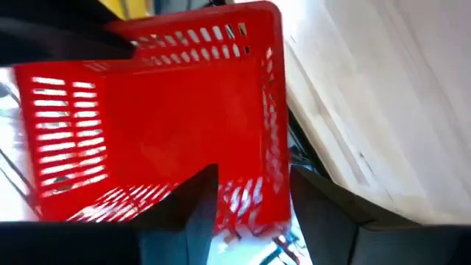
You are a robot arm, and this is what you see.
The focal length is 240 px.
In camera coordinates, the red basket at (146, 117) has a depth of 20.2 centimetres.
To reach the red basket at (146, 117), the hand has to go left.
